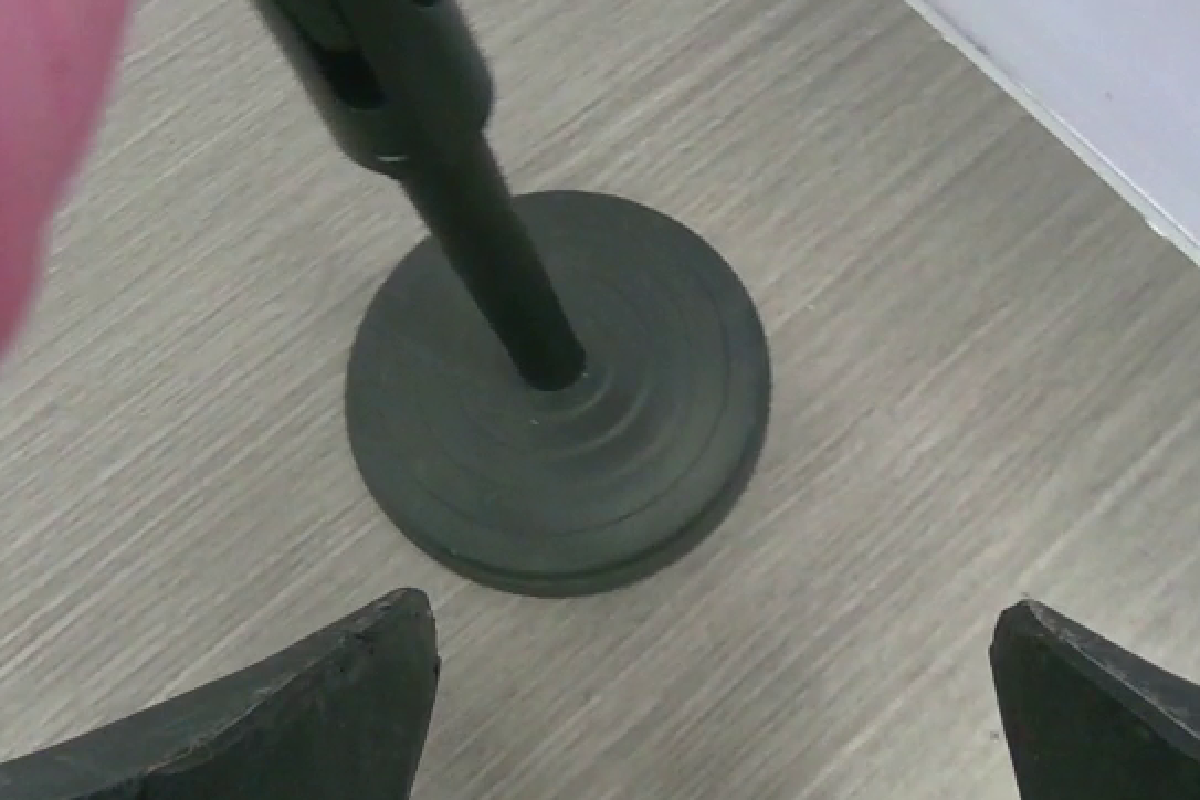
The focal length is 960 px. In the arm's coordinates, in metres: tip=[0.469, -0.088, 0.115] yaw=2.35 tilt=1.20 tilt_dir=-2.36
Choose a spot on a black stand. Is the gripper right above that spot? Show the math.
Black stand: at (558, 438)
Where the gripper would land: (721, 700)
Error right in the picture ≈ -0.041 m
Error up in the picture ≈ 0.063 m
Picture right, in the arm's axes = (cos(yaw), sin(yaw)) = (cos(2.35), sin(2.35)) = (-0.703, 0.711)
Picture up, in the arm's axes = (-sin(yaw), cos(yaw)) = (-0.711, -0.703)
Move = error right × picture right + error up × picture up = -0.041 × (-0.703, 0.711) + 0.063 × (-0.711, -0.703) = (-0.016, -0.073) m
Target = tip + move = (0.469, -0.088) + (-0.016, -0.073) = (0.453, -0.161) m
Length of the move = √((-0.016)² + (-0.073)²) = 0.075 m
Lined up (within 0.02 m)? 0.075 ≥ 0.02, so no
